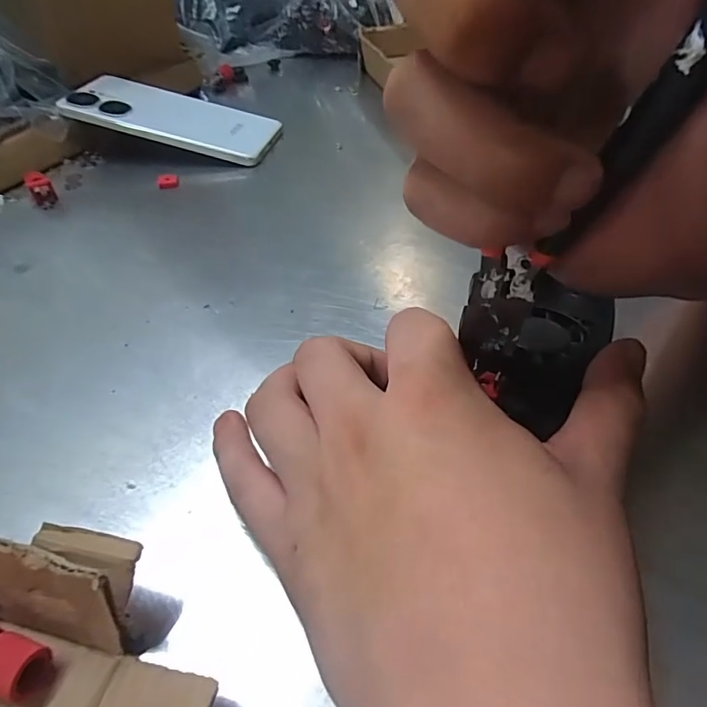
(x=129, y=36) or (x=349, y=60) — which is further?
(x=349, y=60)

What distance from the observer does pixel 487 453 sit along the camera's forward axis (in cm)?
12.2

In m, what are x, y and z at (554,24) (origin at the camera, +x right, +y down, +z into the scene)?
(0.037, -0.061, 0.092)

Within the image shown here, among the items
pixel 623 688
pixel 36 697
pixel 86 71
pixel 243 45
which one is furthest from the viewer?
pixel 243 45

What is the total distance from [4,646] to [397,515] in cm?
11.4

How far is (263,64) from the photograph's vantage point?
22.46 inches

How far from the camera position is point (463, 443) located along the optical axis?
12.4 cm

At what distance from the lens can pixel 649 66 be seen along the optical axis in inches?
4.34

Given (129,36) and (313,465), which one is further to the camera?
(129,36)

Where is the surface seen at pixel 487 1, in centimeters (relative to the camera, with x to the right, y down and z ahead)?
(2.3, -6.1, 8.6)

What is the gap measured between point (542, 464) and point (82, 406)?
17.99 inches

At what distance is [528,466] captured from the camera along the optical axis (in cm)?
12.0

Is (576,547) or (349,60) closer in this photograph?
(576,547)

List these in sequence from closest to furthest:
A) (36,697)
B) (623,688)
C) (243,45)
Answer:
(623,688)
(36,697)
(243,45)

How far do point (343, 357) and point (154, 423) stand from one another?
1.269 ft

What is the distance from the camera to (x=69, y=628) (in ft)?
0.483

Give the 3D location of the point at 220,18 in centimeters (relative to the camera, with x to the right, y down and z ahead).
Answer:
(-15.5, -38.9, 57.4)

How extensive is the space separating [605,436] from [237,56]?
1.915 ft

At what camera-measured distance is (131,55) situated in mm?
468

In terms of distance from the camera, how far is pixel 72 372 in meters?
0.463

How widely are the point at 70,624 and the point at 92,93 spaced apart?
0.410m

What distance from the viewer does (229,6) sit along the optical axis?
0.582 meters
